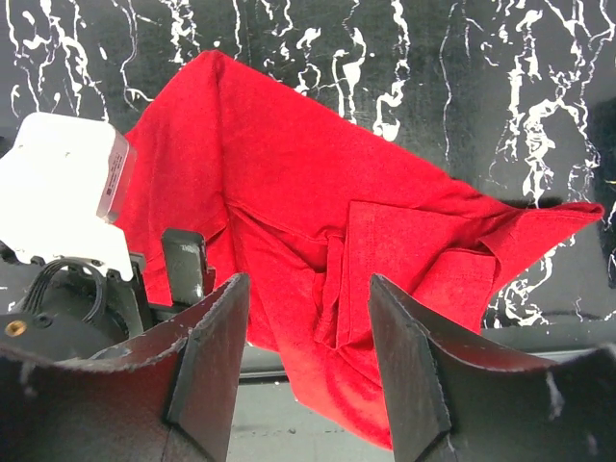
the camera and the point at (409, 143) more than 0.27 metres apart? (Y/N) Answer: Y.
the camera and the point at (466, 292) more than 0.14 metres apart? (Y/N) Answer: Y.
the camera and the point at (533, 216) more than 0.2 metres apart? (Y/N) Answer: Y.
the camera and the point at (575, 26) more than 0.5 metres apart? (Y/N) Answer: N.
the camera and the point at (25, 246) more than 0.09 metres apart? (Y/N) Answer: Y.
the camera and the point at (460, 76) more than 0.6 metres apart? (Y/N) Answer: N.
